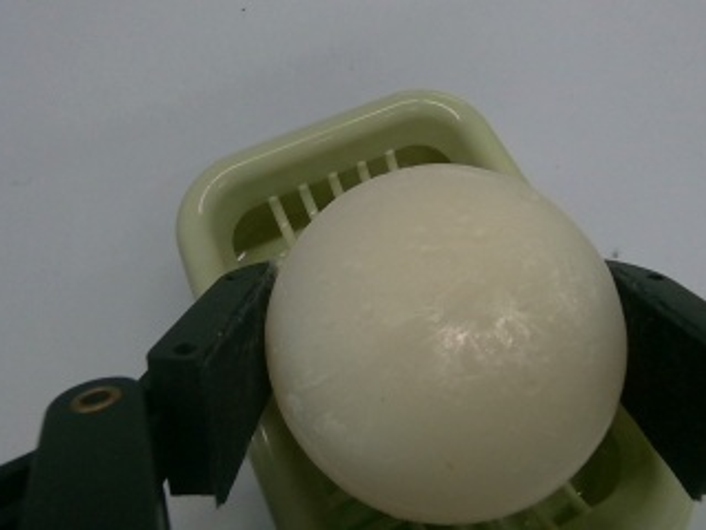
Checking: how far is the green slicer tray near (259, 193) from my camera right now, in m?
0.125 metres
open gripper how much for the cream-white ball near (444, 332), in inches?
2.3 inches
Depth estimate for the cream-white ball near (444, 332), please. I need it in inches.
2.8 inches
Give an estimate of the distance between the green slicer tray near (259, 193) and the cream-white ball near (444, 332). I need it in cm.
7.5 centimetres
